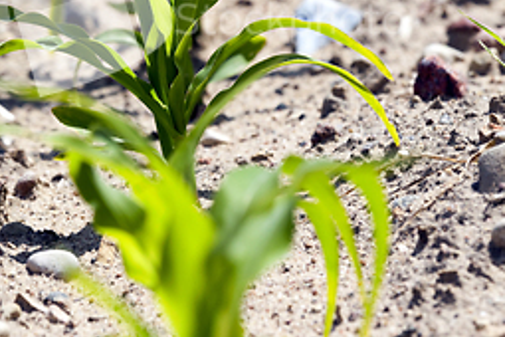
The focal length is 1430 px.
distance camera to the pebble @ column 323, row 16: 91.4cm
